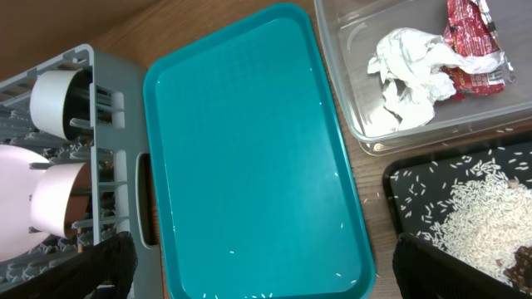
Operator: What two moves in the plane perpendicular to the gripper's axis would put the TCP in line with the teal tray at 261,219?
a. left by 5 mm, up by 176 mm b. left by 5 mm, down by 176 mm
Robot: b.
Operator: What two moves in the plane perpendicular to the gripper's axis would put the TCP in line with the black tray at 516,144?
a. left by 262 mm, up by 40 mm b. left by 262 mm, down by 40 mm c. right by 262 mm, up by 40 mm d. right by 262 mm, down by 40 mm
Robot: d.
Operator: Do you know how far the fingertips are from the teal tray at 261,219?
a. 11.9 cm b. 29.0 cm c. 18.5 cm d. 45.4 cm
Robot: b.
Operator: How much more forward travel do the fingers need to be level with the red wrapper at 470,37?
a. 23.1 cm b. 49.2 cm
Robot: a.
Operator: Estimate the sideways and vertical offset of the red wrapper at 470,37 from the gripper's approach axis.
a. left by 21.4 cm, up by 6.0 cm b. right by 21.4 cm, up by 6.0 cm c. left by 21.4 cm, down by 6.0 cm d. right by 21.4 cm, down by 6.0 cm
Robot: b.
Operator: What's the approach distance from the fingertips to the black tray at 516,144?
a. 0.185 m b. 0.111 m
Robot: a.
